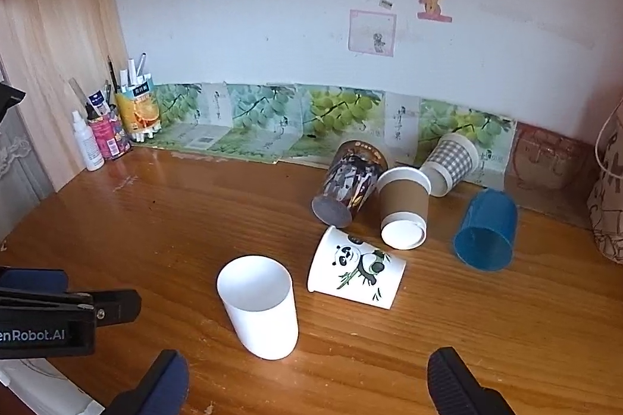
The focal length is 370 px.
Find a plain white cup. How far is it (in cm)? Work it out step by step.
Location: (260, 307)
Edge pixels: (227, 312), (295, 303)
Apparent span = √((295 - 227)² + (312 - 303)²) = 69 px
Physical span ≈ 5.6 cm
Distance from the camera = focal length × physical span / apparent span = 370 × 5.6 / 69 = 30.0 cm
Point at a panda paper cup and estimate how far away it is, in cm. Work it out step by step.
Location: (357, 275)
Edge pixels: (313, 256), (400, 282)
Apparent span = √((400 - 313)² + (282 - 256)²) = 91 px
Physical span ≈ 8.7 cm
Distance from the camera = focal length × physical span / apparent span = 370 × 8.7 / 91 = 35.4 cm
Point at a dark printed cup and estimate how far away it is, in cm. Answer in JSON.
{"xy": [347, 182], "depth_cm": 44.1}
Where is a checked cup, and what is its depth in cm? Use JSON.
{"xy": [450, 163], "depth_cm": 47.6}
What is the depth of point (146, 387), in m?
0.088
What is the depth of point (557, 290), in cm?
37.4
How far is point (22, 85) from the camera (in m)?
0.466
